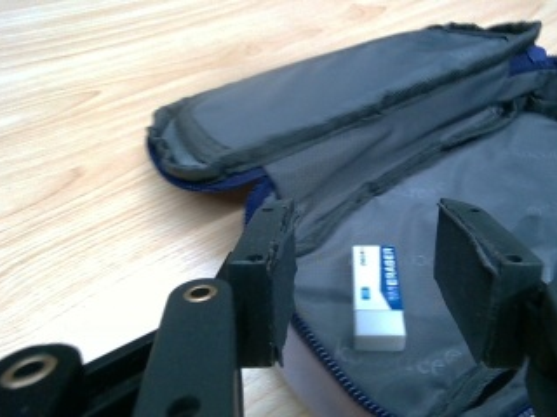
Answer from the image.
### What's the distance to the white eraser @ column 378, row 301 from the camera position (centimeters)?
15 centimeters

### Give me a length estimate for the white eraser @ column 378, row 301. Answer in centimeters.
4 centimeters

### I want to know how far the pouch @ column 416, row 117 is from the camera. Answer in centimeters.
19 centimeters

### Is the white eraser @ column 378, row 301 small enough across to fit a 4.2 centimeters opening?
yes

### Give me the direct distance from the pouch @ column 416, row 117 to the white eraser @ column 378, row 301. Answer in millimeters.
95 millimeters

